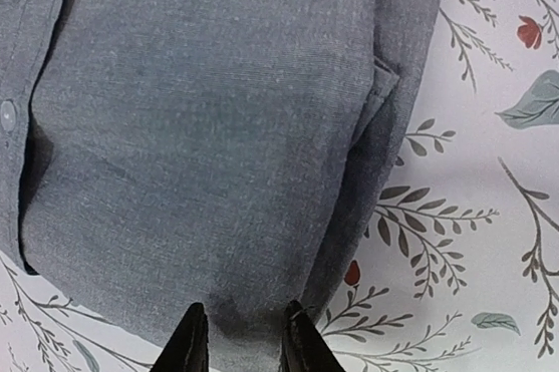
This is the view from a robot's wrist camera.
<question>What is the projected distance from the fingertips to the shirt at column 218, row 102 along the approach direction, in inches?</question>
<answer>1.0 inches</answer>
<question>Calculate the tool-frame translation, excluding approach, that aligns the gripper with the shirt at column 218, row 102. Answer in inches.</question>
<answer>left by 0.3 inches, then up by 2.2 inches</answer>
